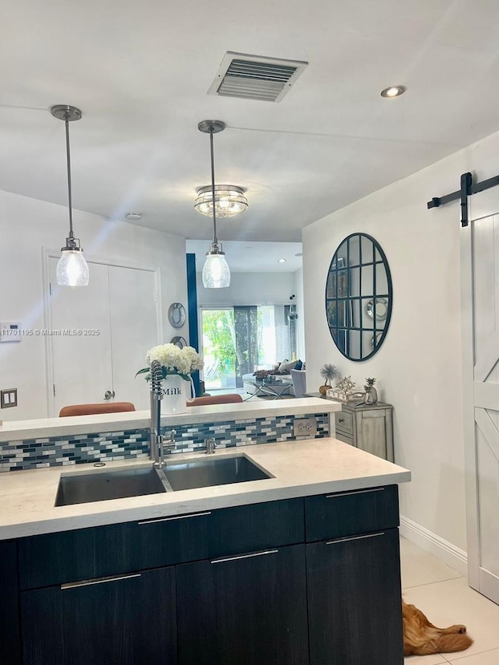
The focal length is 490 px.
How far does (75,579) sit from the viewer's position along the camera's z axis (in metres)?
1.56

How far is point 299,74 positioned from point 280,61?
0.13 m

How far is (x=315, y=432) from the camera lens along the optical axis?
8.31 feet

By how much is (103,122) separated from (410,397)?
8.41ft

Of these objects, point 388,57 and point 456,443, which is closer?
point 388,57

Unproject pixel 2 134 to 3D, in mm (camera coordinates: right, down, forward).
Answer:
(-1237, -990, 2453)

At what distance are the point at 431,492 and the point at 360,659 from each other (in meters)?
1.59

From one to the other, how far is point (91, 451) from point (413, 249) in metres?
2.42

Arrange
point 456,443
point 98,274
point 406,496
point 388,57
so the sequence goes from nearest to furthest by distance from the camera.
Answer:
point 388,57 < point 456,443 < point 406,496 < point 98,274

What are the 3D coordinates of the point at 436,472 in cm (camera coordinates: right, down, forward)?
(121, 91, 316)

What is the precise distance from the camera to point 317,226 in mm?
4756

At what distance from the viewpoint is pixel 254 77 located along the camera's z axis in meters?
1.96

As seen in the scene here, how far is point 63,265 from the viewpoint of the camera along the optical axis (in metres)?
2.19

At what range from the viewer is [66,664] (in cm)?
154

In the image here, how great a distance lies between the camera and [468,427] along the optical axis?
280 centimetres

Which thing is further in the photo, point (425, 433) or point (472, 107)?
point (425, 433)

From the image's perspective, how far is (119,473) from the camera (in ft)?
7.07

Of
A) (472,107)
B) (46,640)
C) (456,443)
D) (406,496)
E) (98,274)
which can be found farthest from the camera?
(98,274)

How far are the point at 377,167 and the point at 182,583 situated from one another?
2643 mm

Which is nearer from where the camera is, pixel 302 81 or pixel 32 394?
pixel 302 81

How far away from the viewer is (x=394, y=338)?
11.7ft

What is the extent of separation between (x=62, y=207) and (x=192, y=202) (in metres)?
1.04

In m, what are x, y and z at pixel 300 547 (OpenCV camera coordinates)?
(0.18, 0.78, 1.78)
